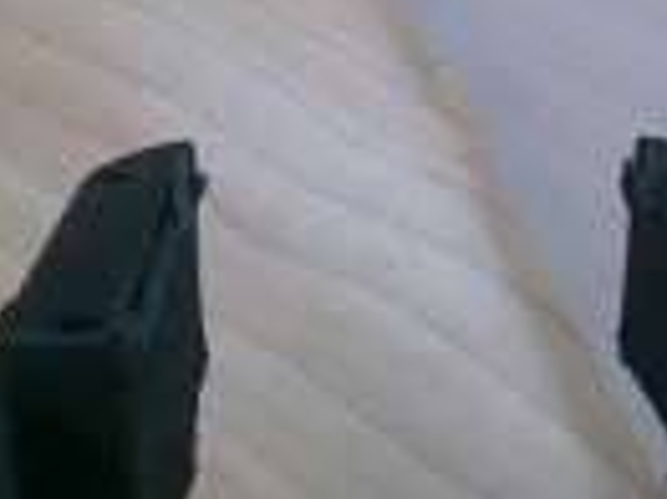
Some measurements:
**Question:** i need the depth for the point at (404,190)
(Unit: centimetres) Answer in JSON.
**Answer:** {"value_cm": 20.4}

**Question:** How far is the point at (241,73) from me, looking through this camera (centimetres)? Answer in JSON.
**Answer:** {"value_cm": 22.0}

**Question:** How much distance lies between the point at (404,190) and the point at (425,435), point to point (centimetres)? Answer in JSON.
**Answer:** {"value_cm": 4.7}

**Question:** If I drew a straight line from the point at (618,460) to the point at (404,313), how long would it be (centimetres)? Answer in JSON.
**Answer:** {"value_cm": 4.2}

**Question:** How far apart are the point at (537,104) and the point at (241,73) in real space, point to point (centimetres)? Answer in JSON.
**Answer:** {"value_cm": 5.9}

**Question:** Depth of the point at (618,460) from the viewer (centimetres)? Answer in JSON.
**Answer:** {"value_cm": 17.7}

